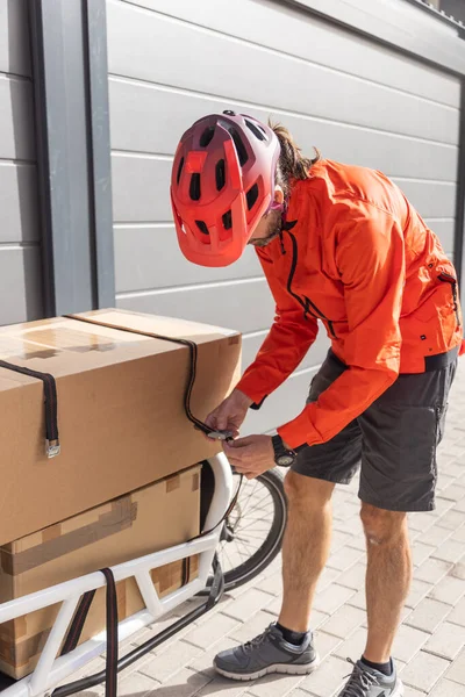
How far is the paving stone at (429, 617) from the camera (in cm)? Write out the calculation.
Edges: (407, 624), (450, 606)
True span: about 19.7 cm
Span in the image = sqrt((450 - 407)^2 + (624 - 606)^2) = 47 px
Focal length: about 750 px
Depth = focal length * true span / span in the image = 750 * 19.7 / 47 = 314.4 cm
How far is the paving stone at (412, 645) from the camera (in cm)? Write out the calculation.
Edges: (413, 627), (399, 662)
True span: about 14.5 cm
Span in the image = sqrt((413 - 399)^2 + (662 - 627)^2) = 38 px
Depth = focal length * true span / span in the image = 750 * 14.5 / 38 = 286.2 cm
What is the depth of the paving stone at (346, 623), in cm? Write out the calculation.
Edges: (321, 626), (365, 626)
True span: about 18.1 cm
Span in the image = 365 - 321 = 44 px
Depth = focal length * true span / span in the image = 750 * 18.1 / 44 = 308.5 cm
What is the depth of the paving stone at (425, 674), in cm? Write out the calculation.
Edges: (437, 656), (406, 696)
True span: about 19.0 cm
Span in the image = sqrt((437 - 406)^2 + (696 - 656)^2) = 51 px
Depth = focal length * true span / span in the image = 750 * 19.0 / 51 = 279.4 cm
